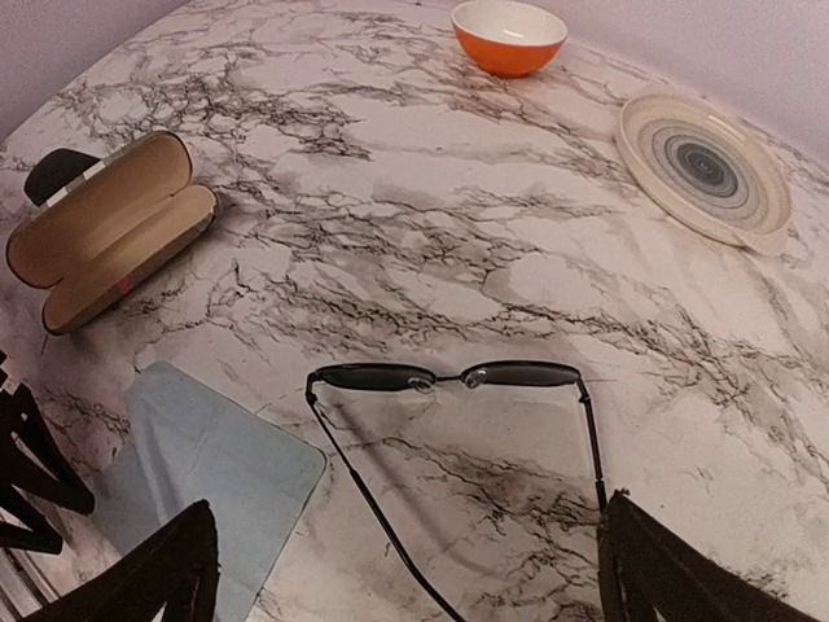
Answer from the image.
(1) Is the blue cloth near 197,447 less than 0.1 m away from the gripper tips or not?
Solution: no
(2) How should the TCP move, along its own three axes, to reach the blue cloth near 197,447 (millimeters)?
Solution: It's 119 mm left, 84 mm down and 110 mm forward in the gripper's frame.
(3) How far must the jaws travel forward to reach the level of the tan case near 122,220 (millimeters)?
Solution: Close to 230 mm.
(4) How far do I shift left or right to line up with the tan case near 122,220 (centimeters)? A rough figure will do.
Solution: That's 21 cm left.
